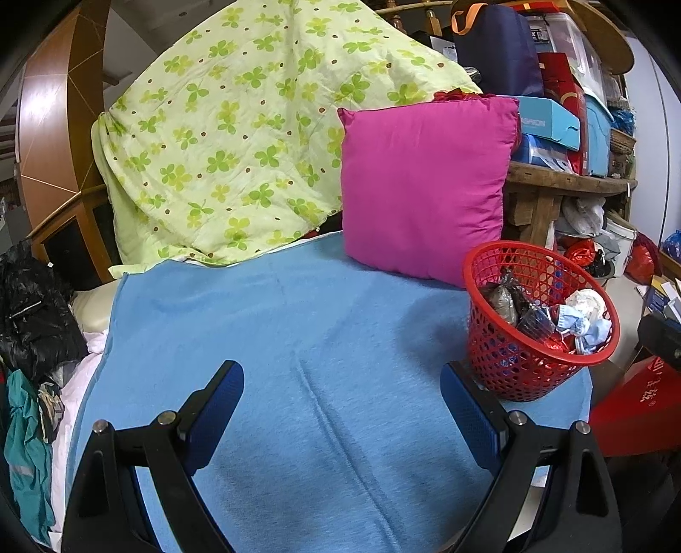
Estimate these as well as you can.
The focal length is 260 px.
Of pixel 201,207 and pixel 557,341, the one farther from the camera is pixel 201,207.
Of pixel 152,112 and pixel 519,401, the one farther from the camera is pixel 152,112.
Of pixel 354,249 and pixel 389,161, the one farther from the camera is pixel 354,249.
The depth of pixel 274,364 is 386 mm.
